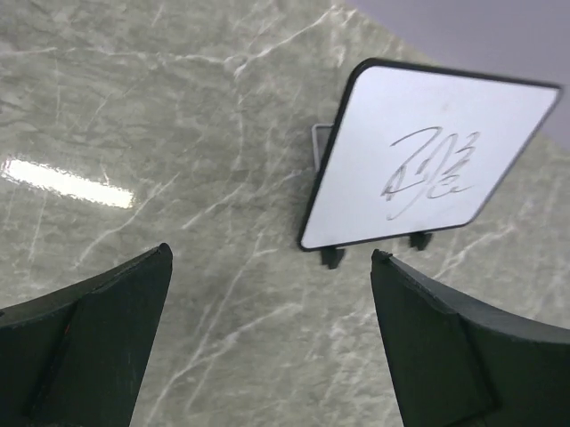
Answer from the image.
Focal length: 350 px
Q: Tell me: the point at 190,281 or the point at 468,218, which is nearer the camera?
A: the point at 190,281
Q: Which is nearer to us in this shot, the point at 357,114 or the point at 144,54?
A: the point at 357,114
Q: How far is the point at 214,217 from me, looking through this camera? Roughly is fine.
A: about 0.37 meters
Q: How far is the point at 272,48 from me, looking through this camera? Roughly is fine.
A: about 0.40 meters
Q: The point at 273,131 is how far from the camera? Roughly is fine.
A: about 0.40 meters
